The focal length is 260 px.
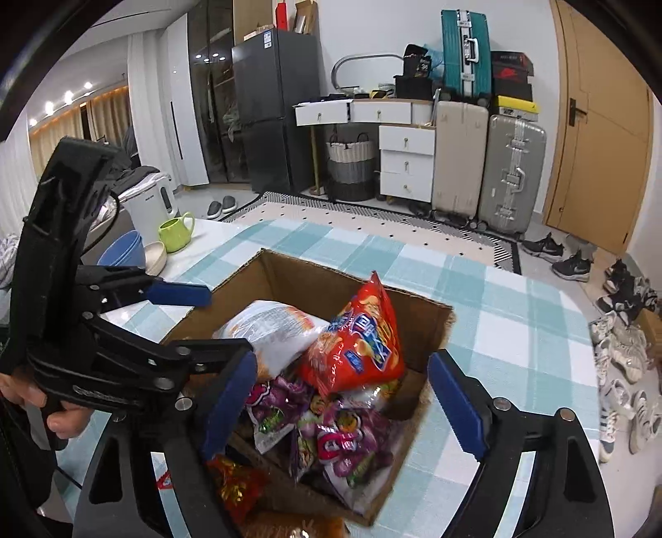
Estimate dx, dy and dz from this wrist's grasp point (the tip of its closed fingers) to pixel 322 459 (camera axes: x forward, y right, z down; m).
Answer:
(0.006, -0.014, 0.072)

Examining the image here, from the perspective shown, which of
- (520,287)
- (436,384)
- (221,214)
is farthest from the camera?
(221,214)

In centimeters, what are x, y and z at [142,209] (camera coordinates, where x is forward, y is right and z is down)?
(71.1, -76.7, -30.1)

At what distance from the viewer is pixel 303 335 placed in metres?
0.178

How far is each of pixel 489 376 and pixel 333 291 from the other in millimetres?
216

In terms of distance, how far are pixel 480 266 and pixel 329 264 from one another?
11.13 inches

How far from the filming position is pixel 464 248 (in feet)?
4.631

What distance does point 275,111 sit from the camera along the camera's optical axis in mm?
1825

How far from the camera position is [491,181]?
139.4cm

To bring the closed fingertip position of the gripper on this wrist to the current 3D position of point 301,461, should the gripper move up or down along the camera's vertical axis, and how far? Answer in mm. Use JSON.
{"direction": "down", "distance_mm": 83}

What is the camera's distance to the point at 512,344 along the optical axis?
0.293 meters

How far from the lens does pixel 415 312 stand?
21.5cm

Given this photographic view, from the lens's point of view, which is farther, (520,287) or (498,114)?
(498,114)

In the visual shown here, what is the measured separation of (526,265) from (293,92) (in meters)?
2.333

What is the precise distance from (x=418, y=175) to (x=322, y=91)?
1465mm

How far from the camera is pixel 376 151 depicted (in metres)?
1.864

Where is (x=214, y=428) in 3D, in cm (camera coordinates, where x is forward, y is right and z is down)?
(6.7, -4.3, 4.6)

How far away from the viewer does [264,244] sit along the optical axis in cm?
49.0

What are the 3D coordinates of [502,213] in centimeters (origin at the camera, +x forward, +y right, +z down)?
(147.6, 111.3, -52.3)

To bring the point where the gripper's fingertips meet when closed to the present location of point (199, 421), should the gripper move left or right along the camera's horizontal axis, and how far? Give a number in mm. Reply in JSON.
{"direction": "left", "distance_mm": 48}

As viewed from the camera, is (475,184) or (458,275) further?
(475,184)

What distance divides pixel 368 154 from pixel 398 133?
1.233 feet

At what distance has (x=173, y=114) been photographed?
7.534 feet

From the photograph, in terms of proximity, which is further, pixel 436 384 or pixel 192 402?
pixel 436 384

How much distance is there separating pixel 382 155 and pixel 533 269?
51.30 inches

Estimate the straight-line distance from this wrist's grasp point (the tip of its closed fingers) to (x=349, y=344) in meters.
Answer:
0.027

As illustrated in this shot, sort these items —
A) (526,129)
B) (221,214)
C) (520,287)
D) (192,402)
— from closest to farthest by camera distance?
(192,402) → (520,287) → (526,129) → (221,214)
